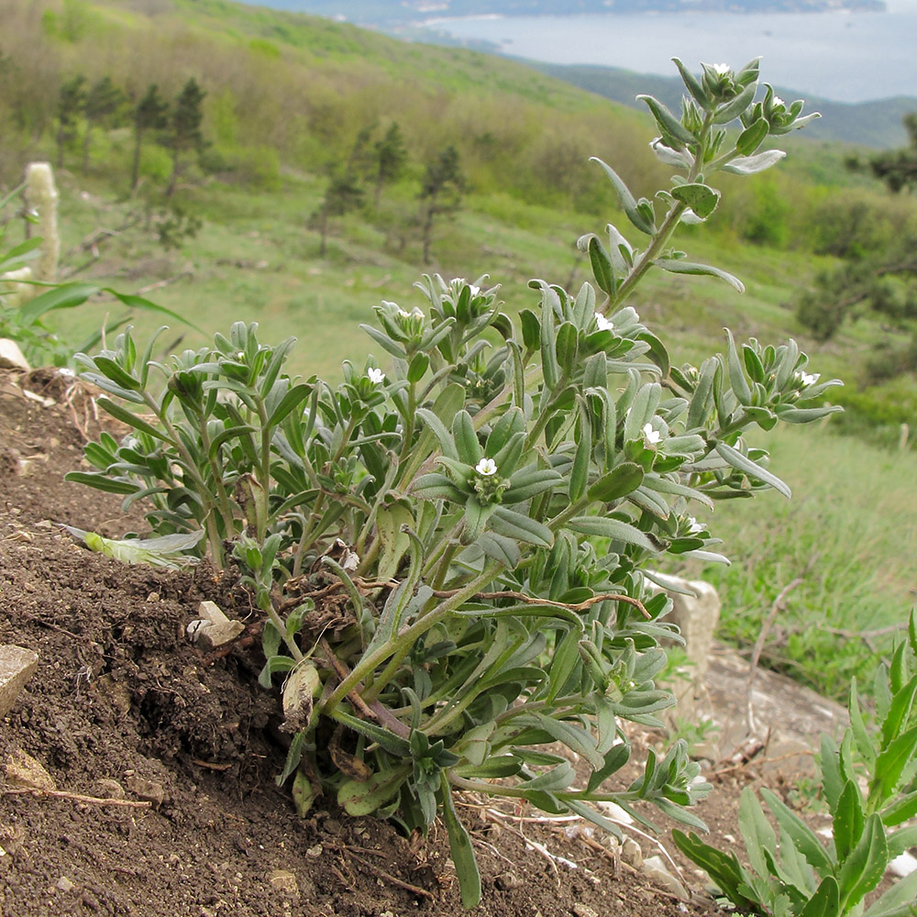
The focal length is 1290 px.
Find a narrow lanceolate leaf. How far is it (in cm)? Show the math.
Location: (460, 850)
Opposite edges: (442, 775), (473, 907)
Size in the image = √((473 - 442)² + (907 - 775)²) = 136 px
Physical size ≈ 5.0 cm
Distance = focal length · physical size / size in the image = 1290 · 5.0 / 136 = 47.4 cm
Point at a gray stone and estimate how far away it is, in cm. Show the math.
Location: (695, 637)
Opposite edges: (691, 720), (693, 580)
Size in the image = √((693 - 691)² + (720 - 580)²) = 140 px
Physical size ≈ 8.5 cm
Distance = focal length · physical size / size in the image = 1290 · 8.5 / 140 = 78.3 cm
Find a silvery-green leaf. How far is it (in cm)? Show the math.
Location: (754, 162)
Opposite edges: (723, 170), (786, 154)
Size in the image = √((786 - 723)² + (170 - 154)²) = 65 px
Physical size ≈ 2.5 cm
Distance = focal length · physical size / size in the image = 1290 · 2.5 / 65 = 49.6 cm
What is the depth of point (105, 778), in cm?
46.9
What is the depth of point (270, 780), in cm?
51.1
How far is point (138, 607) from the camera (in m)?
0.503
